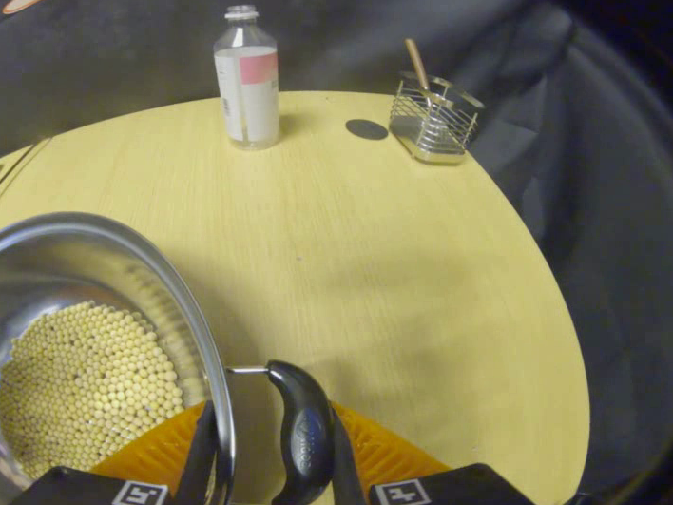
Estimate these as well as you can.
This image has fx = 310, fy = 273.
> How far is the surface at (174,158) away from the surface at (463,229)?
329 millimeters
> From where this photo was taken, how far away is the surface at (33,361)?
128 millimeters
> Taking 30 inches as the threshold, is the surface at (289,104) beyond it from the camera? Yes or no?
no
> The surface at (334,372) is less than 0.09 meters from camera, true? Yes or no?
no
